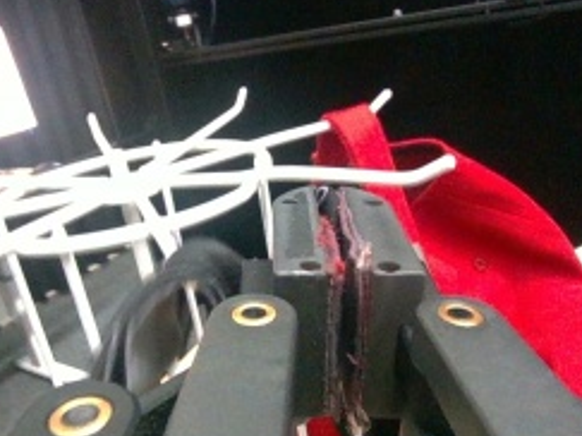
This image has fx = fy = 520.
Input: Estimate how far from the lens the spot at 13,113 is. (Unit: feet) A rough figure will do. Tell me briefly.
Output: The spot at 13,113 sits 5 ft from the camera.
Input: What depth would a depth sensor at the camera report for the spot at 168,128? (Unit: feet) A rough figure will do. Use a full sentence.
Output: The distance between the camera and the spot at 168,128 comes out to 5 ft.
Input: distance camera the spot at 75,65
(Unit: feet) A rough figure will do. Use a full sentence.
Output: The range from the camera to the spot at 75,65 is 8 ft.
Input: Please compute the straight-line distance between the spot at 49,58 and the spot at 168,128. (Unit: feet) A rough figure will do. Use a full sentence.
Output: The real-world distance between the spot at 49,58 and the spot at 168,128 is approximately 4 ft.
Input: depth from camera for the spot at 49,58
(Unit: feet) A rough figure will do. Use a full sentence.
Output: From where the picture was taken, the spot at 49,58 is about 8 ft away.
Input: Let me know the depth of the spot at 44,37. (Unit: feet) A rough figure will do. Tell me briefly.
Output: The spot at 44,37 sits 7 ft from the camera.
Input: From the spot at 13,113, how far is the spot at 75,65? (Unit: feet) A rough figure will do. Use a full sentence.
Output: Going straight from the spot at 13,113 to the spot at 75,65 covers 3 ft.
